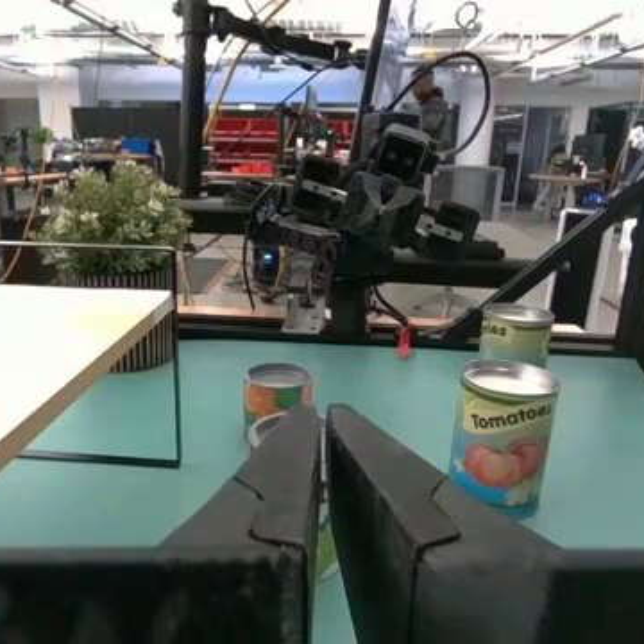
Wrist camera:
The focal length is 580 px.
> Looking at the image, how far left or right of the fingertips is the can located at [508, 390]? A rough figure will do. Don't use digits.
Right by fifteen centimetres
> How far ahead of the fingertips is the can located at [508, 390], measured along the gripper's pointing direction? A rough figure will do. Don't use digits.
Twenty-six centimetres
